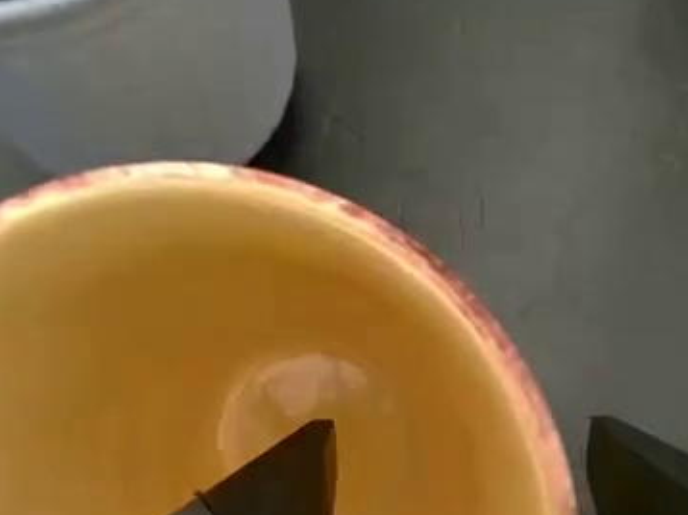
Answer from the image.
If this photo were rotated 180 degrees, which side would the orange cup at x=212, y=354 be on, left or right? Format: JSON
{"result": "right"}
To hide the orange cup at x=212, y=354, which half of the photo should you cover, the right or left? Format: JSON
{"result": "left"}
